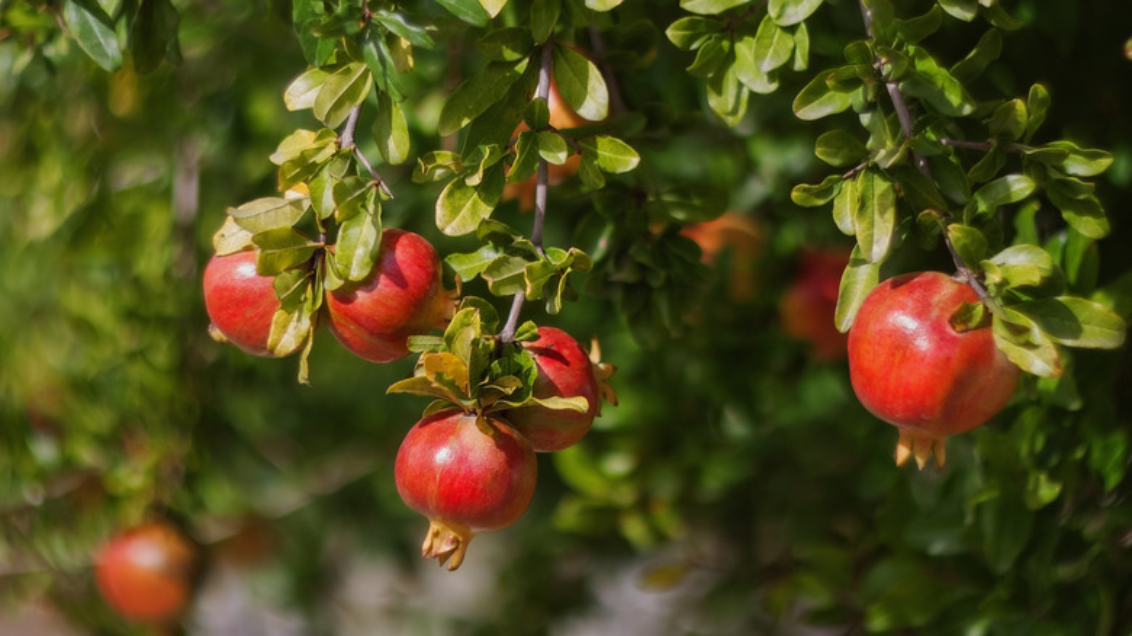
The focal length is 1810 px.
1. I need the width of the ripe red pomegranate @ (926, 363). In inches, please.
2.8 in
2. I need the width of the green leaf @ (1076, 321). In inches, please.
0.9 in
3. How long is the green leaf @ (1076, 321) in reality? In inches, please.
2.2 in
